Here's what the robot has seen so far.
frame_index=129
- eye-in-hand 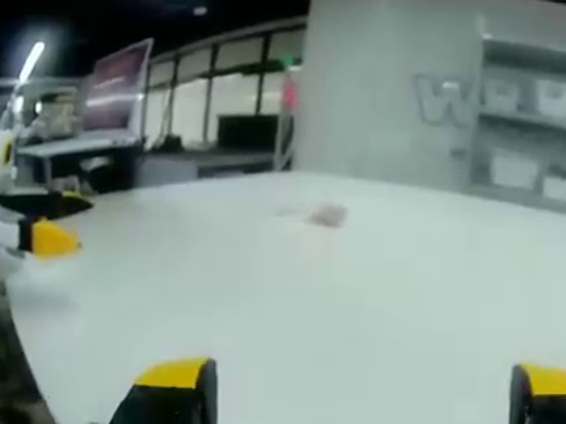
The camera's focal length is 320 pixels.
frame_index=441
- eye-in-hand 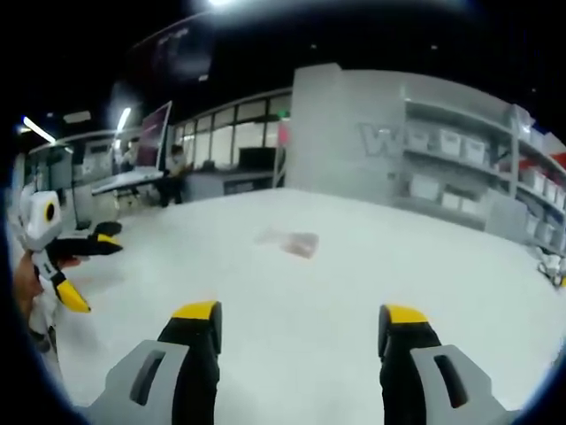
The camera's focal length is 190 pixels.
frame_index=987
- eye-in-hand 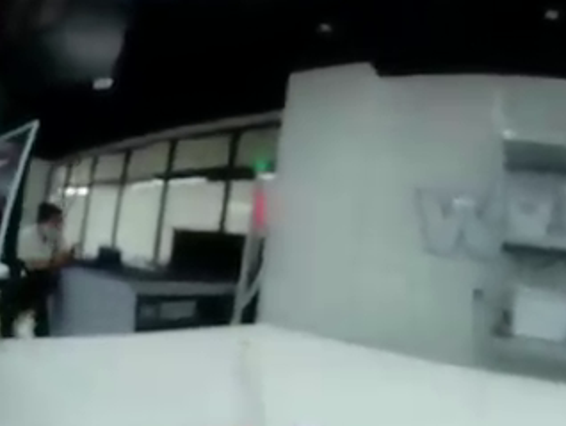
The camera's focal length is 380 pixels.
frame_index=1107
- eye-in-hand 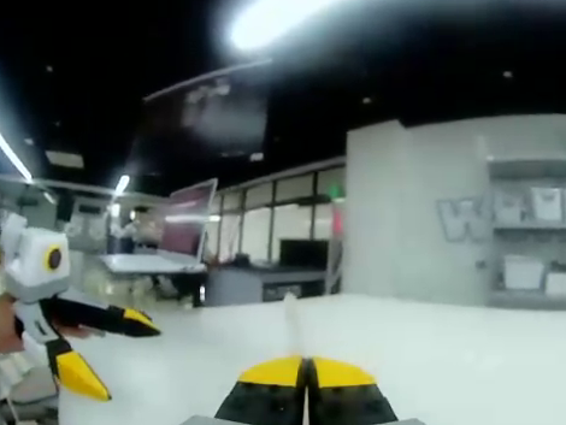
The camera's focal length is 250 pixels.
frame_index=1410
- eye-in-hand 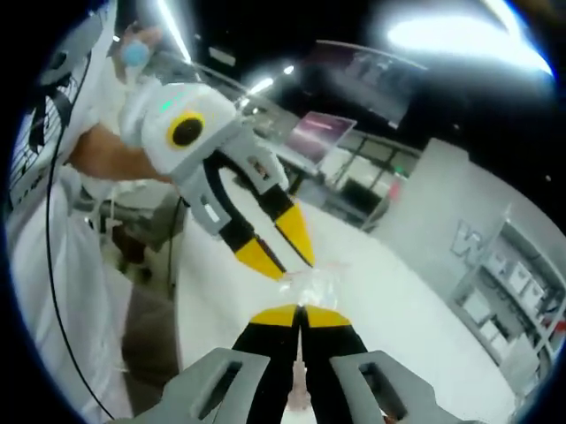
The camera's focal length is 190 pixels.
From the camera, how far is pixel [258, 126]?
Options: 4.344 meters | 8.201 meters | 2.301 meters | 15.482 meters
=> 4.344 meters
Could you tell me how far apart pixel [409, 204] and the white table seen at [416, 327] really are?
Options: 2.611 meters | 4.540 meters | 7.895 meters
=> 2.611 meters
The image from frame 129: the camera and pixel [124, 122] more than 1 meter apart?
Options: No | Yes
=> No
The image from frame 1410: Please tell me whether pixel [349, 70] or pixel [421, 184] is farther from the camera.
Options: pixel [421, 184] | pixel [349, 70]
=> pixel [421, 184]
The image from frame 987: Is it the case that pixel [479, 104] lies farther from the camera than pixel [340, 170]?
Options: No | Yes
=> No
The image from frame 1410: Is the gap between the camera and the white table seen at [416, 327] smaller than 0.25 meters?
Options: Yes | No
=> No
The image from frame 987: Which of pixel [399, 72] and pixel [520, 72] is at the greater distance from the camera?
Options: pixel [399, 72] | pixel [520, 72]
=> pixel [399, 72]
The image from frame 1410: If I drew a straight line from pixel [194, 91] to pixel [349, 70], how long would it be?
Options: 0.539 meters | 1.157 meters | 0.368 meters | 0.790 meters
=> 0.790 meters
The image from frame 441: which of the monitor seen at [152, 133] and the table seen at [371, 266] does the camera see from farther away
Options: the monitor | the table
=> the monitor
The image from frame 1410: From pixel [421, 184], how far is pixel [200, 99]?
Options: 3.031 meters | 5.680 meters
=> 3.031 meters
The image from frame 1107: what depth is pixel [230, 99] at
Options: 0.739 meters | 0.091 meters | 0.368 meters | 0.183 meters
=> 0.739 meters
